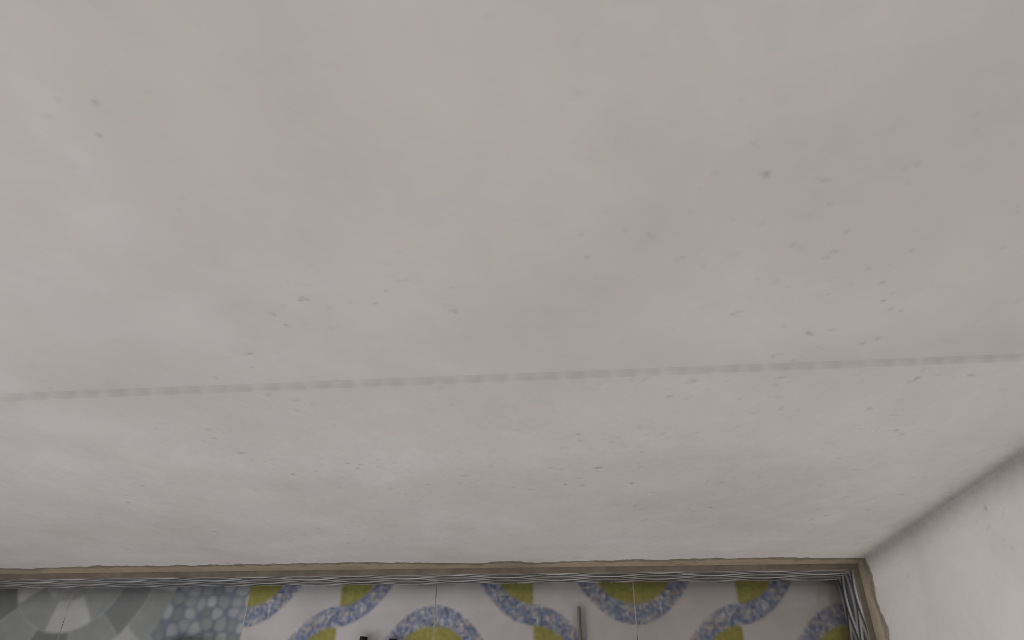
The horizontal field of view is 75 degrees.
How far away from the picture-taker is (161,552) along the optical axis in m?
1.22

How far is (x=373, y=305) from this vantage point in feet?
1.68

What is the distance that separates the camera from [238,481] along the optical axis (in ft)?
2.86

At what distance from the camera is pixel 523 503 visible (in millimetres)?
941

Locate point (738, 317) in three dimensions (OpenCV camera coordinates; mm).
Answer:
(176, -2, 523)

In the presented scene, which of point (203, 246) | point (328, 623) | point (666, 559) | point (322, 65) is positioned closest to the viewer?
point (322, 65)

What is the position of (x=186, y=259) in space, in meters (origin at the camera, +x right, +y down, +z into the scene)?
(-0.225, -0.042, 0.466)

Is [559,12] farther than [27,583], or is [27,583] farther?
[27,583]

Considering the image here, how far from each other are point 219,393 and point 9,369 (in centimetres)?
18.0

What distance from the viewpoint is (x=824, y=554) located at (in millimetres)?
1182

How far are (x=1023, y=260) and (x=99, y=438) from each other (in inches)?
34.40

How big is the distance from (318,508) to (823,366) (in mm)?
710

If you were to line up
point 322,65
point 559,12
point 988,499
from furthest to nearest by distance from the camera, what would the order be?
point 988,499 → point 322,65 → point 559,12

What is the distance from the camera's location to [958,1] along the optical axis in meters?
0.30

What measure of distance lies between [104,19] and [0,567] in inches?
57.92

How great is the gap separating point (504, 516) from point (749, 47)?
31.81 inches

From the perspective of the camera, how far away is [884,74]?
331 mm

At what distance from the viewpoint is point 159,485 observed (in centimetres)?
88.9

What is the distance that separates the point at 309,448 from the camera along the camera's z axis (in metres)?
0.77

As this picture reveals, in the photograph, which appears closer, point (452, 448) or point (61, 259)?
point (61, 259)

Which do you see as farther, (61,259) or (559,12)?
(61,259)

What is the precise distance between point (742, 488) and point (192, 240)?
721mm

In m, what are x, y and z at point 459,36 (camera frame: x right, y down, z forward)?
(-0.025, -0.133, 0.315)
